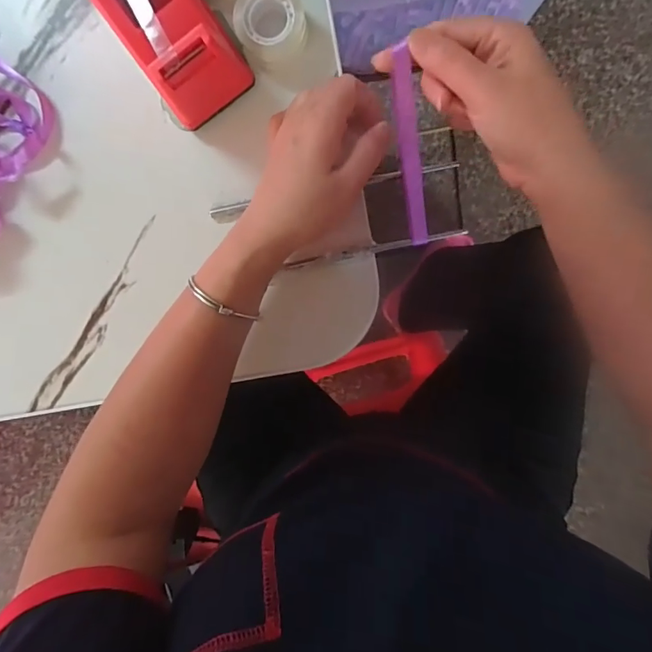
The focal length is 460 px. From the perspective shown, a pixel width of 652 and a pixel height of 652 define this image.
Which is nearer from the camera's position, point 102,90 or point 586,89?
point 102,90

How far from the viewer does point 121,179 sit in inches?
13.86

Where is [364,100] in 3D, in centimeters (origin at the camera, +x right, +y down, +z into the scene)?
(2.5, -14.4, 29.4)

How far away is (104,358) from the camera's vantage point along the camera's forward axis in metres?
0.371

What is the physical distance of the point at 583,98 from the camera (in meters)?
0.988

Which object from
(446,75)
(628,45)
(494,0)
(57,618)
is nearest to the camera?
(57,618)

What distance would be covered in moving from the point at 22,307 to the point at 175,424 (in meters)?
0.189

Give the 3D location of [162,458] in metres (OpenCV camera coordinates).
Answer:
(-0.100, 0.081, 0.283)

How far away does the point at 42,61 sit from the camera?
34.6 cm

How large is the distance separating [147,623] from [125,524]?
5.7cm

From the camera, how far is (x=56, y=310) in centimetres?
36.6

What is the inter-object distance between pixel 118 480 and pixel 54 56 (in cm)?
31.3

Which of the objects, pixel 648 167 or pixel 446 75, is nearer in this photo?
pixel 446 75

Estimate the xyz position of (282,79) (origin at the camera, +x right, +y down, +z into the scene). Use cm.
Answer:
(-3.1, -17.6, 32.9)

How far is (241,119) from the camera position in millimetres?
341

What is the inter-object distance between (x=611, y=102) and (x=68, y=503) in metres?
1.206

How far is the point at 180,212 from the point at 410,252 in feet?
2.551

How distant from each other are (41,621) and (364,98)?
13.20 inches

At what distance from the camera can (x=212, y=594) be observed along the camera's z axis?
0.878ft

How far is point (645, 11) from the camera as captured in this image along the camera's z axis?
3.201ft

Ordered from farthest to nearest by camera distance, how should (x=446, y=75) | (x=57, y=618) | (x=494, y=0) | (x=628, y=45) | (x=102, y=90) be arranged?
(x=628, y=45) > (x=494, y=0) > (x=102, y=90) > (x=446, y=75) > (x=57, y=618)

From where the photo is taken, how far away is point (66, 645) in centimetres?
21.1
